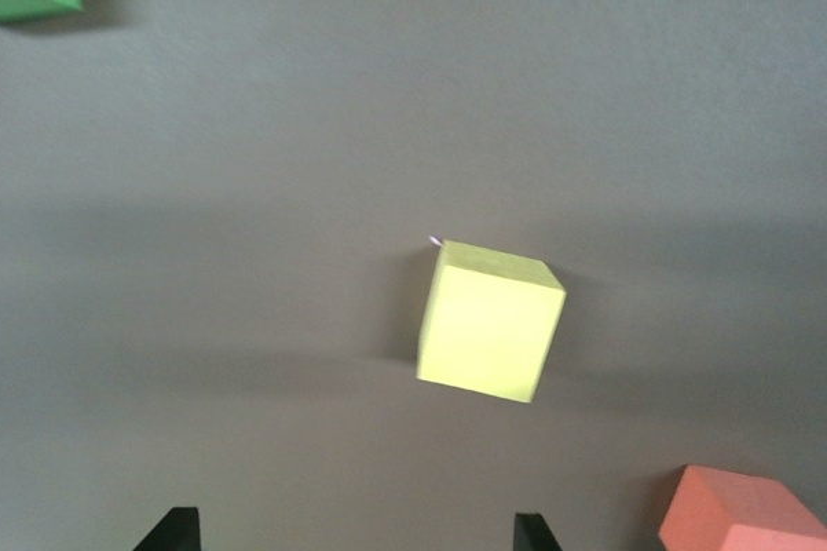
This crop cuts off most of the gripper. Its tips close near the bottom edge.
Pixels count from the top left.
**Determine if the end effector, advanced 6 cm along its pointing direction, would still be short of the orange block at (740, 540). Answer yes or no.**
Yes

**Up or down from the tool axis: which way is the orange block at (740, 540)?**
Down

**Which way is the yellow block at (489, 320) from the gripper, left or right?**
Right

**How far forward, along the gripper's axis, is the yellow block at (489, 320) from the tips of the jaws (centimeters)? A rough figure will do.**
Approximately 10 cm

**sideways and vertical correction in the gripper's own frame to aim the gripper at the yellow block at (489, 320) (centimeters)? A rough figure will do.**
6 cm to the right and 6 cm up

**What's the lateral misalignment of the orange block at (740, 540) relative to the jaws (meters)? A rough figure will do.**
0.21 m to the right

